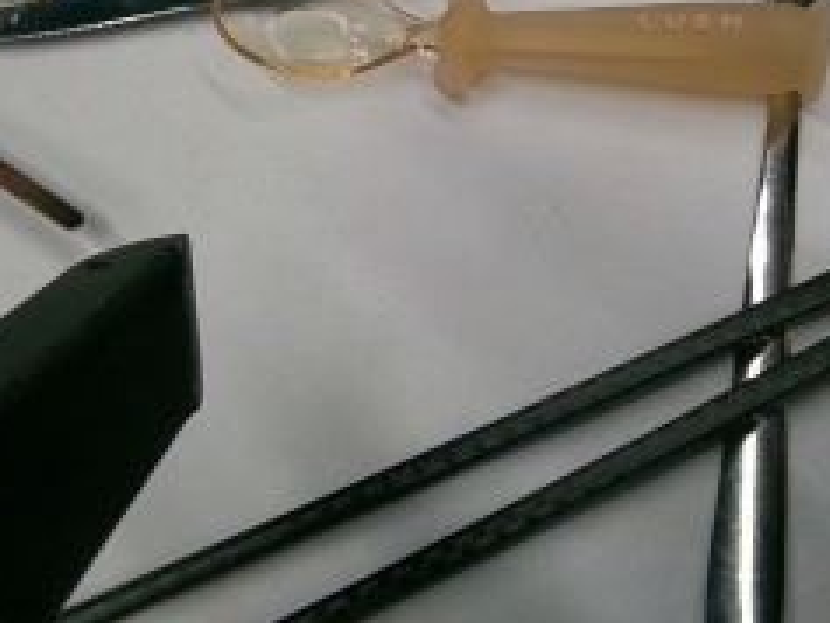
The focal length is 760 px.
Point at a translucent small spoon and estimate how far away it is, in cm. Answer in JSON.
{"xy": [302, 22], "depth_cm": 18.1}
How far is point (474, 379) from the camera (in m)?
0.13
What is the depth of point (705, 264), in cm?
13.6
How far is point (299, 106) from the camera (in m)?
0.17
